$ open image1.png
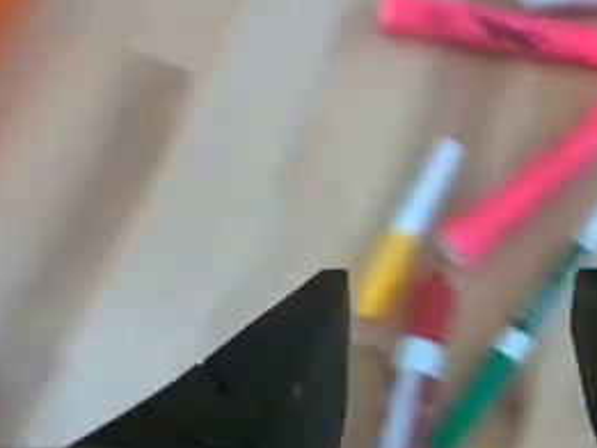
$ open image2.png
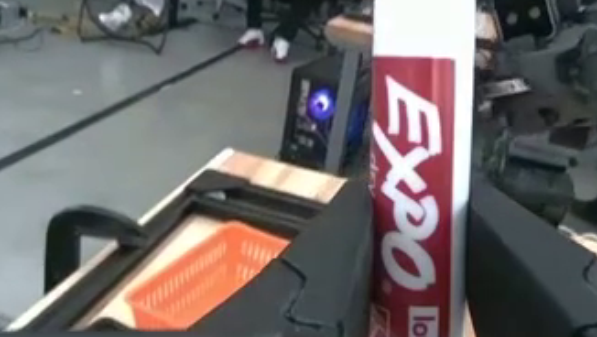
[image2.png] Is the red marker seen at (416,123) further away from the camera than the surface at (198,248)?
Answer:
No.
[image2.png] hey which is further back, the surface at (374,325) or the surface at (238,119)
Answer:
The surface at (238,119).
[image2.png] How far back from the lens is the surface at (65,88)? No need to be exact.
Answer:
Approximately 341 cm.
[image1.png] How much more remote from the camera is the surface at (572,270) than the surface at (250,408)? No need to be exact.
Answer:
Approximately 24 cm.
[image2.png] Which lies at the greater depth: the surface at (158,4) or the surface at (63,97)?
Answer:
The surface at (158,4).
